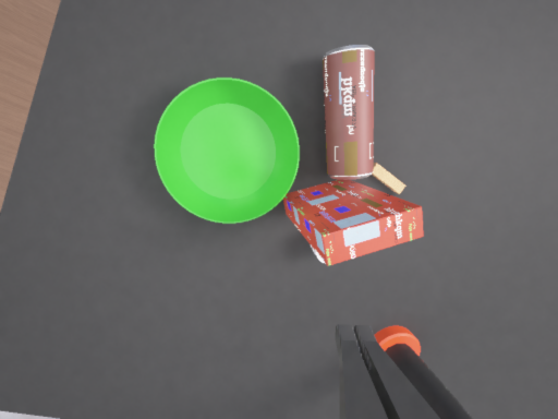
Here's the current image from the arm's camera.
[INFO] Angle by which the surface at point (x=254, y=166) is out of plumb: 90°
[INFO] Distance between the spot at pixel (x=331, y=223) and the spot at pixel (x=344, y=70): 15.9 cm
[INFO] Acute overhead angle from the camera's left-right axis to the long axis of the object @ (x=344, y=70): 85°
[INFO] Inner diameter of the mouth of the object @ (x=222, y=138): 14.6 cm
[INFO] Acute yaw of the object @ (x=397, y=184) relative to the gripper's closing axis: 33°
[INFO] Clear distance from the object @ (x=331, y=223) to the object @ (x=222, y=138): 0.7 cm
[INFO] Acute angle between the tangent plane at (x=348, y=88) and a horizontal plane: 26°
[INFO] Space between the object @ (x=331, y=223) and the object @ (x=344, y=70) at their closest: 0.7 cm
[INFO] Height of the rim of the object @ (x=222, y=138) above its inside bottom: 3.2 cm
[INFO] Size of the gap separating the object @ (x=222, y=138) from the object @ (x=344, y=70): 3.6 cm
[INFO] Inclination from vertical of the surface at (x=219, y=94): 38°
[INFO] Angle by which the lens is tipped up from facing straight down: 19°
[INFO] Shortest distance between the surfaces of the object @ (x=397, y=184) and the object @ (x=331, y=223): 3.3 cm
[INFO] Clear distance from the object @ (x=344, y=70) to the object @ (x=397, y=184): 1.7 cm
